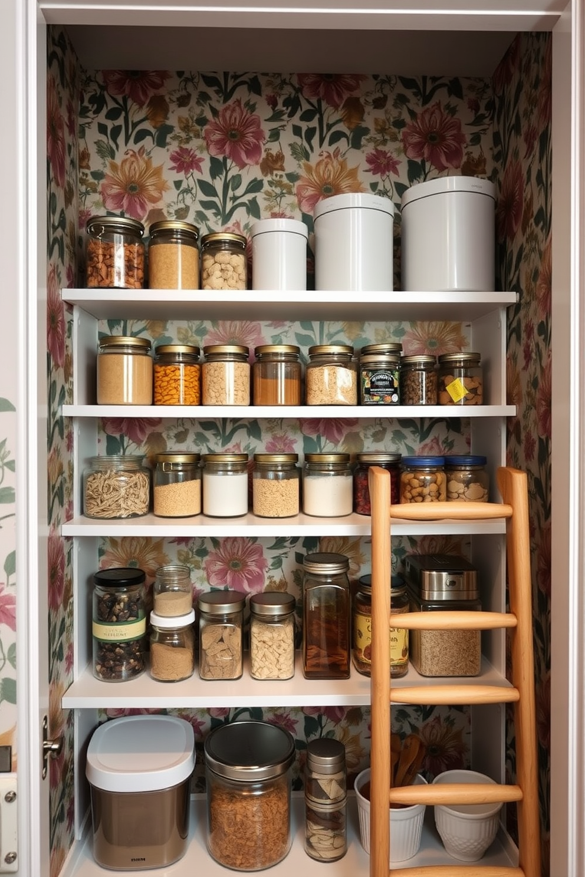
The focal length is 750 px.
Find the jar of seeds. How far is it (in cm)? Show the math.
Position in the image: (118, 623)
Endpoints: (117, 681), (121, 566)
Apparent size = √((121 − 117)² + (681 − 566)²) = 115 px
Physical size ≈ 20.2 cm
Distance = focal length × physical size ÷ apparent size = 750 × 20.2 ÷ 115 = 131.7 cm
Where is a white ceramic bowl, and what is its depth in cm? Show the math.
Position in the image: (466, 820)
Endpoints: (460, 770), (472, 861)
Apparent size = √((472 − 460)² + (861 − 770)²) = 92 px
Physical size ≈ 15.8 cm
Distance = focal length × physical size ÷ apparent size = 750 × 15.8 ÷ 92 = 128.8 cm
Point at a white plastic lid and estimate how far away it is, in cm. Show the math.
Position in the image: (140, 753)
Endpoints: (86, 763), (194, 745)
Apparent size = √((194 − 86)² + (763 − 745)²) = 109 px
Physical size ≈ 18.9 cm
Distance = focal length × physical size ÷ apparent size = 750 × 18.9 ÷ 109 = 130.0 cm
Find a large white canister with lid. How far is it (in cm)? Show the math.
Position in the image: (140, 790)
Endpoints: (134, 869), (147, 715)
Apparent size = √((147 − 134)² + (869 − 715)²) = 155 px
Physical size ≈ 26.1 cm
Distance = focal length × physical size ÷ apparent size = 750 × 26.1 ÷ 155 = 126.3 cm
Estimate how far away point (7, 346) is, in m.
1.024
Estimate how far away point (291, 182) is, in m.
1.464
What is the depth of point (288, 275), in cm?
130.0
